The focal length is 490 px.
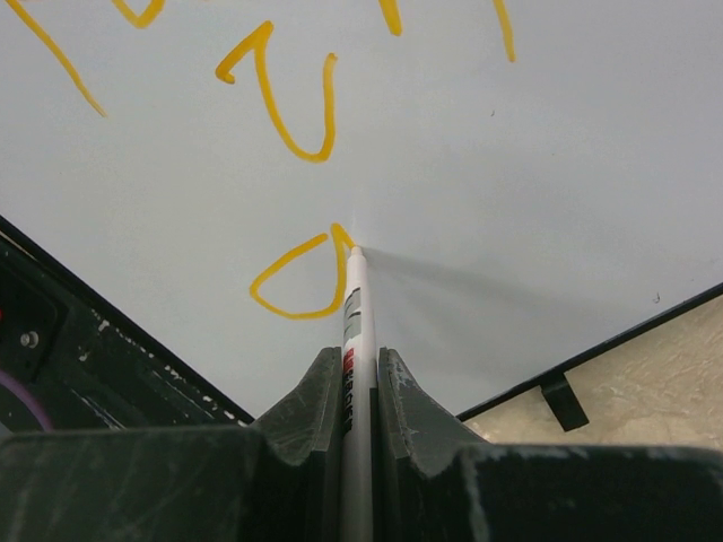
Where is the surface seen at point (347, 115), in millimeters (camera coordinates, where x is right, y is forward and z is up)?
(-5, 173, 55)

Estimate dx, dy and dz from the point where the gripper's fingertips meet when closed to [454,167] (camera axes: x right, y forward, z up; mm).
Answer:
(34, 34, 66)

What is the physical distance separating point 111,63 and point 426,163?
0.11 metres

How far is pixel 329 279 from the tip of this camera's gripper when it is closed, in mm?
67

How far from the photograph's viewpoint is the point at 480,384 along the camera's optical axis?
23.9 cm

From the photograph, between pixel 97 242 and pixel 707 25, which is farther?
pixel 97 242

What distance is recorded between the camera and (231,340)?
0.23 m

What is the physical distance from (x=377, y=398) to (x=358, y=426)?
1.4 cm

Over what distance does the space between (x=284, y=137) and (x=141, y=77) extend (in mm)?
51

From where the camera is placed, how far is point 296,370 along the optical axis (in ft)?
0.77

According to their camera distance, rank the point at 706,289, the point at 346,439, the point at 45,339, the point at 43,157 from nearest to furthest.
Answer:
the point at 346,439, the point at 43,157, the point at 706,289, the point at 45,339

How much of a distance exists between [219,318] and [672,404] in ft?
0.72

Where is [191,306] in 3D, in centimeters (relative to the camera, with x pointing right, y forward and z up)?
(-7.4, 21.6, -1.6)

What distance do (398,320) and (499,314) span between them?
0.04 meters

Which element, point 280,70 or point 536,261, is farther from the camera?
point 536,261

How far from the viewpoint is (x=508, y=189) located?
0.605 feet

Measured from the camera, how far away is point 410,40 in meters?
0.16

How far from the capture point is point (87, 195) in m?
0.19

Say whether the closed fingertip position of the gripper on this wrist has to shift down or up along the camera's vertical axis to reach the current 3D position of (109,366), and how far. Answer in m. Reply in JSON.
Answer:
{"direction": "down", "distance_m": 0.044}

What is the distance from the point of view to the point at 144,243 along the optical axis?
199 mm

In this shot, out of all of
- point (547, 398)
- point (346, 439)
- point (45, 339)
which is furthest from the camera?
point (45, 339)

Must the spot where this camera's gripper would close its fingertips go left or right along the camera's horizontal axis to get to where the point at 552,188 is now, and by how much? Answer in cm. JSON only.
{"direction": "right", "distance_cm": 7.1}

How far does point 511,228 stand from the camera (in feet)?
0.64

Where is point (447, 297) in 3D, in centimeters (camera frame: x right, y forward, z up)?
(3.8, 21.3, -1.2)

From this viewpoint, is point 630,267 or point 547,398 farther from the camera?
point 547,398

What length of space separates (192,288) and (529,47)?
0.16 metres

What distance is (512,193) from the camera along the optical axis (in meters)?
0.19
